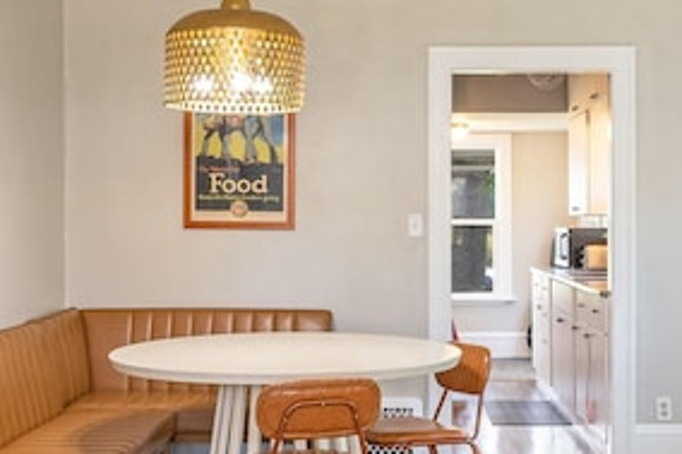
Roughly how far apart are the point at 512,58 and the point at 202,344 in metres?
2.05

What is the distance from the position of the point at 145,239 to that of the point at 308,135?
3.14 ft

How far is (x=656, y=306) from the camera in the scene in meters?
4.75

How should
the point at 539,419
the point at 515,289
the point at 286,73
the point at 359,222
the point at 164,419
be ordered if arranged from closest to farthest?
1. the point at 286,73
2. the point at 164,419
3. the point at 359,222
4. the point at 539,419
5. the point at 515,289

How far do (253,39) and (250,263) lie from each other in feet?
5.91

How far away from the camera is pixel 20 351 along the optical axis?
13.0 feet

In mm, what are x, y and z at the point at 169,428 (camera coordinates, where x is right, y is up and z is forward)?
(-707, -837, 4178)

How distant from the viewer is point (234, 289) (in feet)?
16.2

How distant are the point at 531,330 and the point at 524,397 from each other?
5.06ft

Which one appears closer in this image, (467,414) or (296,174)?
(296,174)

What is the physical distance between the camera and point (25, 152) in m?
4.47

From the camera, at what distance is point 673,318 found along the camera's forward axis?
15.6ft

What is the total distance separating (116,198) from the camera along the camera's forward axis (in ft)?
16.3

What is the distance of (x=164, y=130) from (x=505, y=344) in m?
4.58

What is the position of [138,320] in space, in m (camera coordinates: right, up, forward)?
(-0.97, -0.45, 4.83)

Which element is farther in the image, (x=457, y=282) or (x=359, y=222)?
(x=457, y=282)

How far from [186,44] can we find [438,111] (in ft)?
5.86

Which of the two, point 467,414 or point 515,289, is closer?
point 467,414

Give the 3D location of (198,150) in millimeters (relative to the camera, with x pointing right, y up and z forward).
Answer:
(-701, 382, 4940)

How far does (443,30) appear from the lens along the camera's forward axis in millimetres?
4823

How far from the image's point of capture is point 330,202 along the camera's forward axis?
4.91 metres

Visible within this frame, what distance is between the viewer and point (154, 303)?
498 cm

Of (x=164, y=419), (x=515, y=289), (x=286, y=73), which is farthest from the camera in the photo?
(x=515, y=289)
